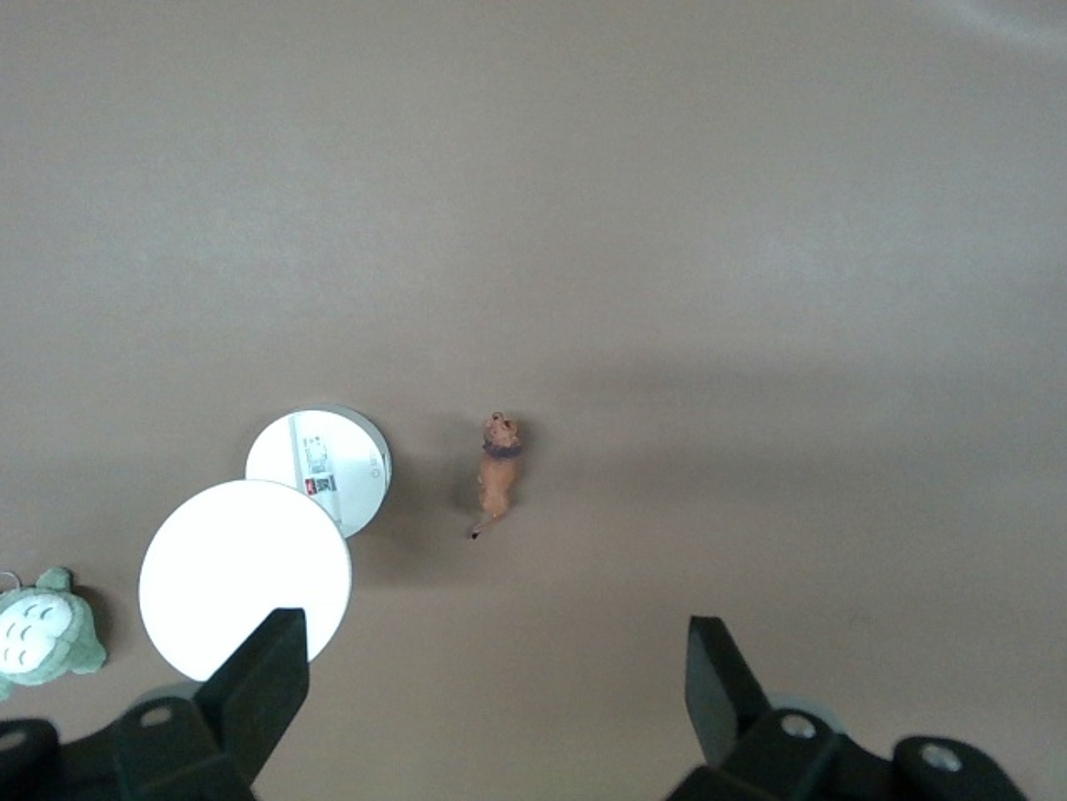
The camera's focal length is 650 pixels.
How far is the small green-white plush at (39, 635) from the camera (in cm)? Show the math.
Real size: about 7.9 cm
Opposite edges: (25, 588), (53, 677)
Size in the image = sqrt((53 - 25)^2 + (677 - 588)^2) = 93 px
Depth = focal length * real size / size in the image = 650 * 7.9 / 93 = 55.2 cm
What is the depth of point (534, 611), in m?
0.625
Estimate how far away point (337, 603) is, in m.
0.377
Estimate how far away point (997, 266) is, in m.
0.610
